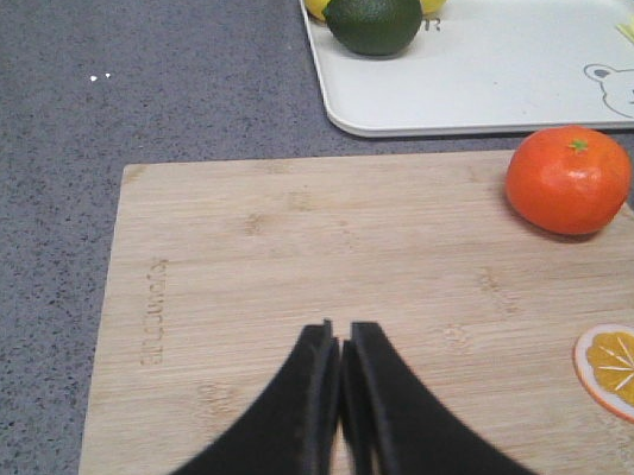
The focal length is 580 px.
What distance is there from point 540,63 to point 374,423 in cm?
53.9

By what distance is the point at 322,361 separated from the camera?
95 mm

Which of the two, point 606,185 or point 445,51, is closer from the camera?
point 606,185

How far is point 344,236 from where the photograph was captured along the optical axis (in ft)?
1.151

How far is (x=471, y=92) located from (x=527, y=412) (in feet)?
1.000

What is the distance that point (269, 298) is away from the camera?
0.315 m

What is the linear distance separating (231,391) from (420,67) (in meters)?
0.359

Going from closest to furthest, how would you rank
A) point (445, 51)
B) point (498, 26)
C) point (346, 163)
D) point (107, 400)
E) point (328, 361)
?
point (328, 361)
point (107, 400)
point (346, 163)
point (445, 51)
point (498, 26)

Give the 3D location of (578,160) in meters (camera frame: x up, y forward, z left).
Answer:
(0.044, 0.335, -0.151)

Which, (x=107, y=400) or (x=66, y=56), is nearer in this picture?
(x=107, y=400)

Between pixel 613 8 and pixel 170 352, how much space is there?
24.02 inches

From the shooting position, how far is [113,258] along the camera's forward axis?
32.7 cm

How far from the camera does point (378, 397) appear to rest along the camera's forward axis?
0.272ft

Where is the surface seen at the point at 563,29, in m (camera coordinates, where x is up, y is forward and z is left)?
(0.214, 0.593, -0.253)

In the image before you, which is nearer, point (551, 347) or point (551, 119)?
point (551, 347)

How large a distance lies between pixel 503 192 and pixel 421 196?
0.189 feet

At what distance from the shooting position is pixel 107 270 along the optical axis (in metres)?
0.342

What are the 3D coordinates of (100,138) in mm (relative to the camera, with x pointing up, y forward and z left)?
(71, 426, 154)

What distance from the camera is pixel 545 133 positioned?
357 millimetres

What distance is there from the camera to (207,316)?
30.4 centimetres

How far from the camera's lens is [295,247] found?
34.2 cm

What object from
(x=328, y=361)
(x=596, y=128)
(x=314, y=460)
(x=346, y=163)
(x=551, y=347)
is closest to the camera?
(x=314, y=460)

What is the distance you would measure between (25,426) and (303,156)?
0.796 feet
